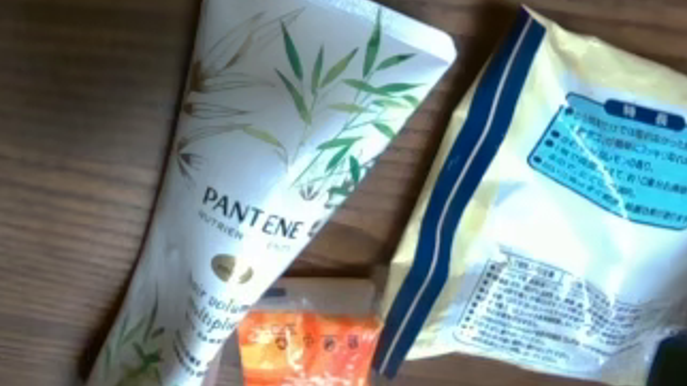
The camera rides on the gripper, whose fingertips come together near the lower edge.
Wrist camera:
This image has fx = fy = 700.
distance left right from fingers to the snack bag at pixel column 643, row 207?
Close to 111 millimetres right.
How do I reposition the tool tip sideways and up or down so it's aimed at the white Pantene tube at pixel column 316, row 67?
6 millimetres right and 2 millimetres up to line up with the white Pantene tube at pixel column 316, row 67.
With a tolerance of 50 millimetres, is the gripper pointed at the small orange packet at pixel column 310, row 325?
No.
